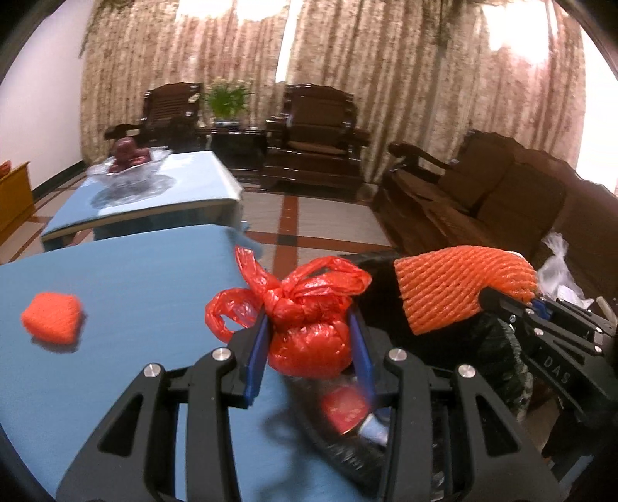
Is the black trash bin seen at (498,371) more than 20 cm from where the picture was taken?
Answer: Yes
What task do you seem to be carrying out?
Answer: I seem to be putting a knotted red plastic bag into a black-lined bin.
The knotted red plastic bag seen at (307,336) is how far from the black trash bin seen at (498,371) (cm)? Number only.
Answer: 34
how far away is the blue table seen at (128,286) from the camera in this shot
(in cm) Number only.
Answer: 26
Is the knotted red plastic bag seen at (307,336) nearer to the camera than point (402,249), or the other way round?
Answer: knotted red plastic bag seen at (307,336)
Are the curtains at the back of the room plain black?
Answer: No, they're light and patterned.
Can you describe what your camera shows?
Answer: A gripper holds a knotted red plastic bag near a black-lined bin beside a blue-topped table, with another arm holding an orange netted object and dark wooden chairs and patterned curtains behind.
